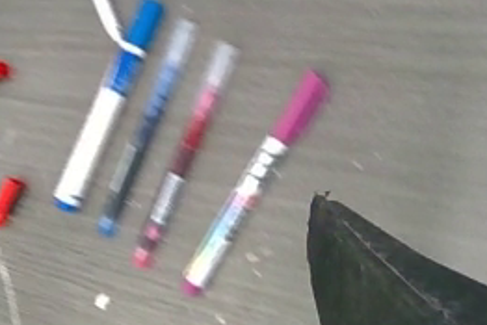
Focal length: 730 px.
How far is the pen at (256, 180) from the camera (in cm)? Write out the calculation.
Real span ≈ 14.0 cm
Endpoints: (187, 292), (321, 76)
Span in pixels = sqrt((321 - 187)^2 + (292 - 76)^2) = 254 px
Distance = focal length * real span / span in pixels = 730 * 14.0 / 254 = 40.2 cm
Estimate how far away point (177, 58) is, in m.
0.446
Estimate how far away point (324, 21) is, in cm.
40.9
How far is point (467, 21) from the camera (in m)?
0.369
